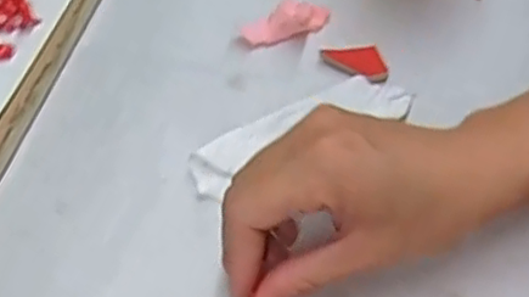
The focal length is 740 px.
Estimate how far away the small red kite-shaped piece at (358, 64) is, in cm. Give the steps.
Opposite edges: (323, 62), (383, 58)
Actual size: about 3.1 cm
Size in pixels = sqrt((383 - 323)^2 + (62 - 58)^2) = 60 px
Distance from the camera = focal length * actual size / size in pixels = 740 * 3.1 / 60 = 38.2 cm
